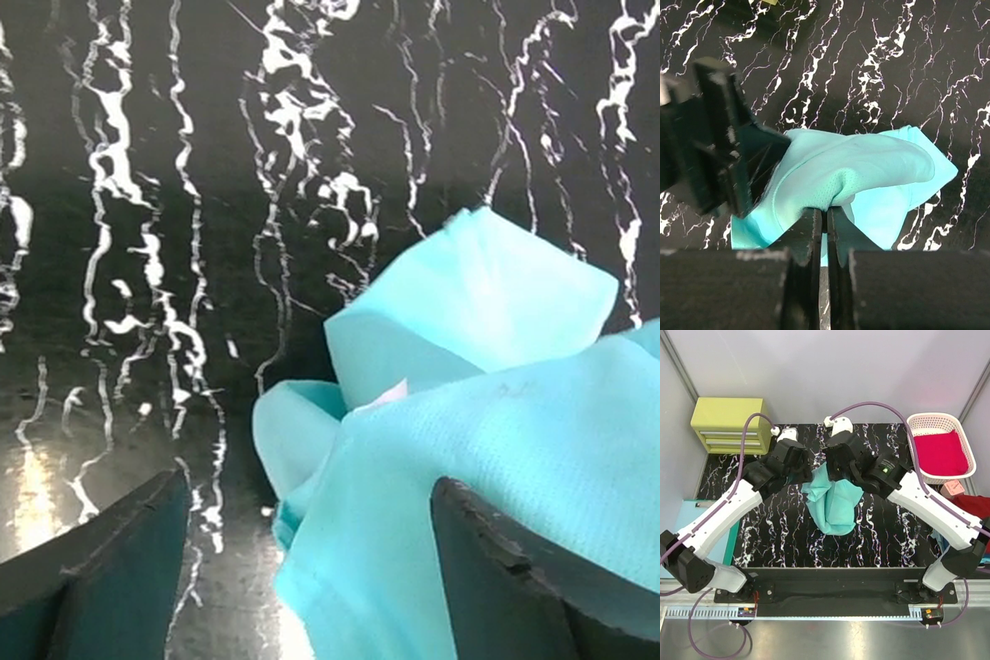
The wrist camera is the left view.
Only counting the approach direction, the shirt at (583,452) is forward of the fingertip plane by 14 millimeters.
With the gripper as reference, the shirt at (583,452) sits to the right.
